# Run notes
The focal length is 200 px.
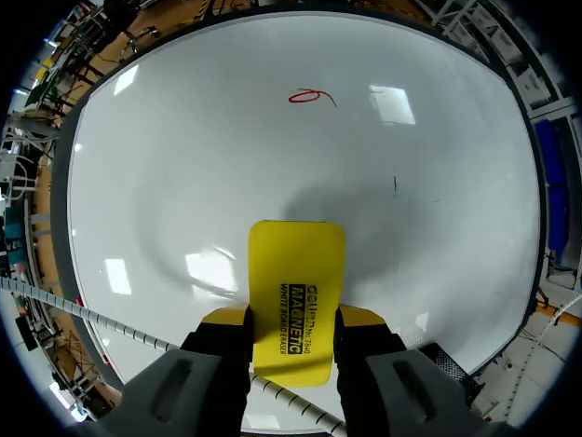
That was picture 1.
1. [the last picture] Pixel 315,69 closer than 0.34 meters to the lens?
Yes.
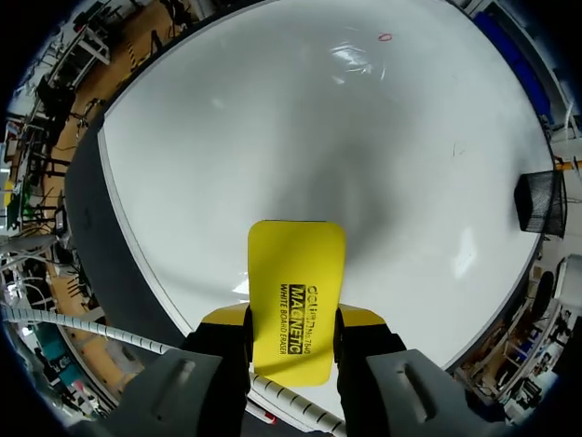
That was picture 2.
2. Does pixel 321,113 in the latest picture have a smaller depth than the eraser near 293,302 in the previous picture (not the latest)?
No.
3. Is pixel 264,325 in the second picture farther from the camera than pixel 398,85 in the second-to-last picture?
No.
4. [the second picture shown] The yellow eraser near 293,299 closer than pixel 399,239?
Yes.
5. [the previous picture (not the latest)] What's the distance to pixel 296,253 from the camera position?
Roughly 0.088 meters.
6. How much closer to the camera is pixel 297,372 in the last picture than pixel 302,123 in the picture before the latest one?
0.063 meters.
